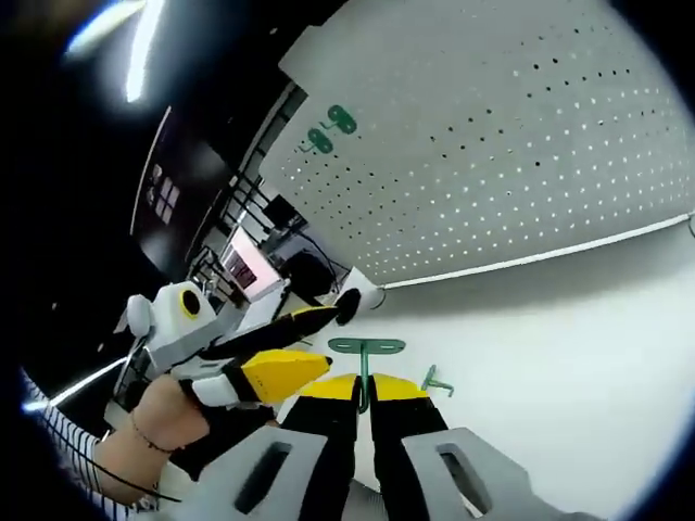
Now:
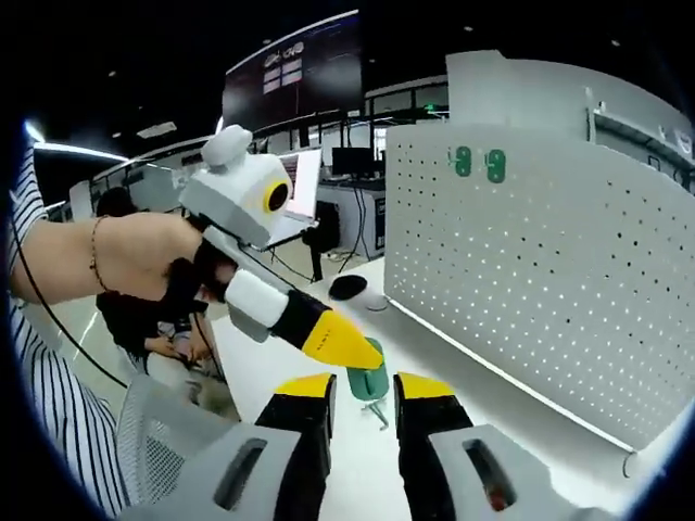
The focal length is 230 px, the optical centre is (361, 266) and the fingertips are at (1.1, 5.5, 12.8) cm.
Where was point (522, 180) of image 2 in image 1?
[368, 108]
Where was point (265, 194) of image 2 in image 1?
[182, 311]
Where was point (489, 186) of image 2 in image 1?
[352, 137]
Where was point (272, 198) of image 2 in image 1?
[188, 307]
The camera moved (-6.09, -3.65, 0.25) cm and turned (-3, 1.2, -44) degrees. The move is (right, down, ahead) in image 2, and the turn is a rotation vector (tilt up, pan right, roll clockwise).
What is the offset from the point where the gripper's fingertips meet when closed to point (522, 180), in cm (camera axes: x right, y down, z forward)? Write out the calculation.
Match in image 1: (368, 108)
Lens distortion: too large to triangulate
Depth ≈ 21.7 cm
Right of the camera ≈ 19.9 cm
Down from the camera ≈ -10.6 cm
Offset = (right, down, depth) − fingertips = (19.9, -10.6, 21.7) − (1.1, 5.5, 12.8) = (18.8, -16.1, 8.9) cm
Between the fingers? no
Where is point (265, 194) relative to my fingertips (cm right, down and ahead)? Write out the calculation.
Match in image 1: (182, 311)
Lens distortion: too large to triangulate
Depth ≈ 14.4 cm
Right of the camera ≈ -6.6 cm
Down from the camera ≈ -5.0 cm
Offset = (right, down, depth) − fingertips = (-6.6, -5.0, 14.4) − (1.1, 5.5, 12.8) = (-7.7, -10.5, 1.6) cm
Between the fingers? no
